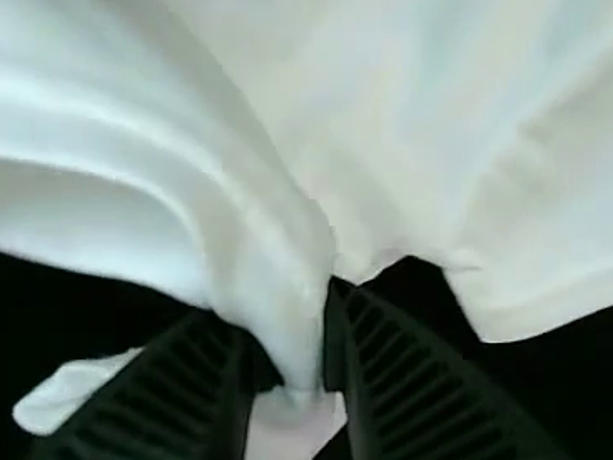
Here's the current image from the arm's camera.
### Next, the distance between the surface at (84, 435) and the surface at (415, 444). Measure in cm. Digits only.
4.3

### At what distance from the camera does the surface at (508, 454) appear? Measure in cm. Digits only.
9.9

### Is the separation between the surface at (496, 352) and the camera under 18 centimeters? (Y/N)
N.

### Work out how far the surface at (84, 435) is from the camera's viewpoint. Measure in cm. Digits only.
10.3

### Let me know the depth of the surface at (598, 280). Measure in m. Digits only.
0.254

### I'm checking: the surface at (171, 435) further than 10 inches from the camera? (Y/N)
N.

